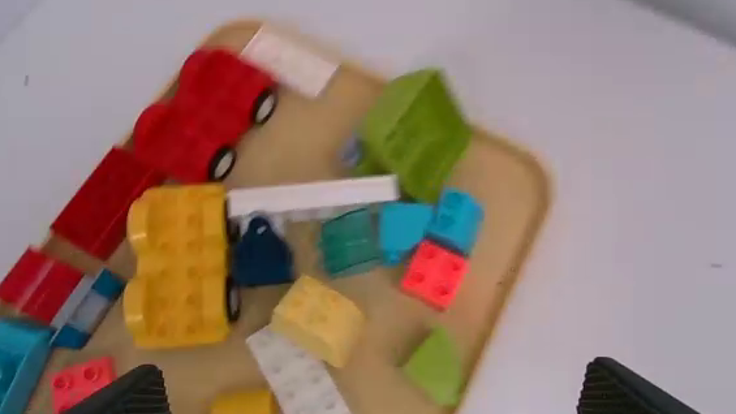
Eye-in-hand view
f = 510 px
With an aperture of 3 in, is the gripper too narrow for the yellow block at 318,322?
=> No
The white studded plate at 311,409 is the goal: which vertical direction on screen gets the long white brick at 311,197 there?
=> down
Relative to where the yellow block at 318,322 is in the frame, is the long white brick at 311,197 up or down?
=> up
